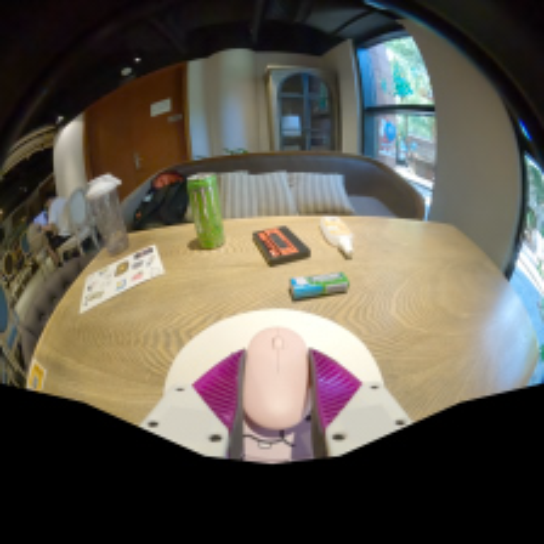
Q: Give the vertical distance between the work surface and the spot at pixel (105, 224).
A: 9.0 centimetres
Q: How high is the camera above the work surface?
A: 21.0 centimetres
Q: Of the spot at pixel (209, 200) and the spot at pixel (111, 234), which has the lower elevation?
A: The spot at pixel (111, 234)
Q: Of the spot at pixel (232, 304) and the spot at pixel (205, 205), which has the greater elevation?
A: The spot at pixel (205, 205)
